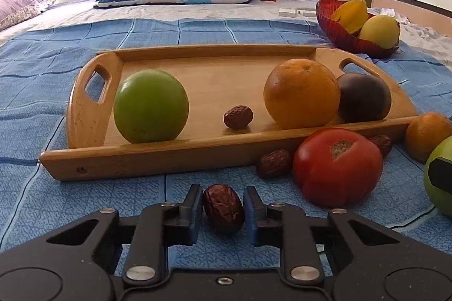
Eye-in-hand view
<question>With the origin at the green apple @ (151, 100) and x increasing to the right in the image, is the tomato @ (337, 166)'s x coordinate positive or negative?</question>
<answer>Positive.</answer>
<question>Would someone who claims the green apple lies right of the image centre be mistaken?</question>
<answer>Yes.</answer>
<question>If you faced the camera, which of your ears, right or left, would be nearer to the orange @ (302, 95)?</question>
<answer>Left.</answer>
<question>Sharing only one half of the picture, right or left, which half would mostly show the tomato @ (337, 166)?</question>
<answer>Right.</answer>
